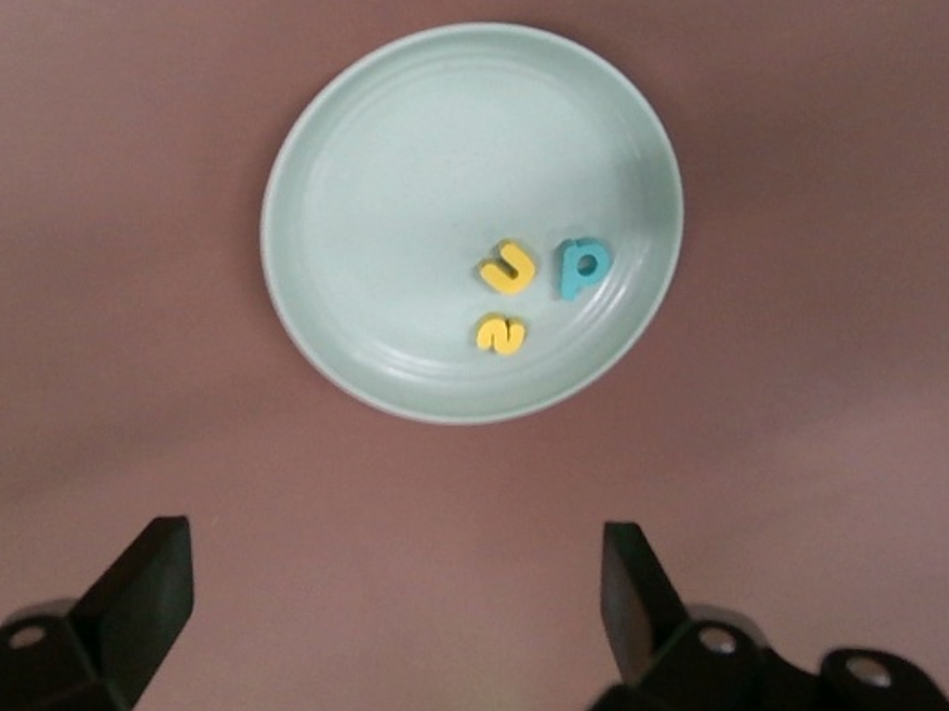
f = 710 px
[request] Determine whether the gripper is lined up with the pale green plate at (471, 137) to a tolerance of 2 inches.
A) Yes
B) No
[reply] B) No
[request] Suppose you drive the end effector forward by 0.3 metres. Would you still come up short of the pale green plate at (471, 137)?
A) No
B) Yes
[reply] A) No
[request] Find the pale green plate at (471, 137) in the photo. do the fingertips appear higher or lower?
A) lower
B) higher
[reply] A) lower
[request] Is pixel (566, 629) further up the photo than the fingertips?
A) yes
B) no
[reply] B) no
